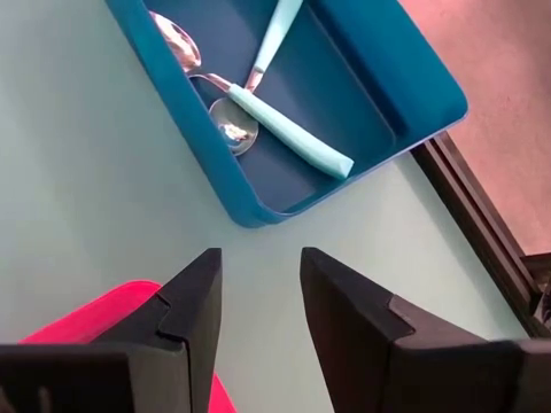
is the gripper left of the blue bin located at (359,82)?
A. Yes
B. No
A
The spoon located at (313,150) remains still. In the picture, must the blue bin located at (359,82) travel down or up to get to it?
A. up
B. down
B
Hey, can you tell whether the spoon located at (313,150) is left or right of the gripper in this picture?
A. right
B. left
A
